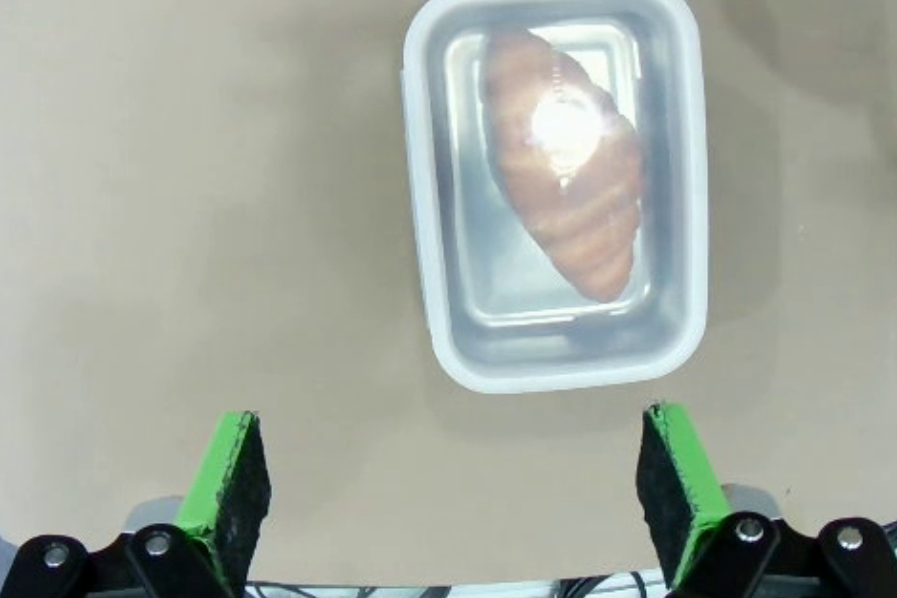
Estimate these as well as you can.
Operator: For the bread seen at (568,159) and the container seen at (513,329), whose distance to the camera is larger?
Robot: the container
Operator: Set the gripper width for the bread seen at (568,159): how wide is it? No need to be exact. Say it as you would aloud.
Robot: seven centimetres
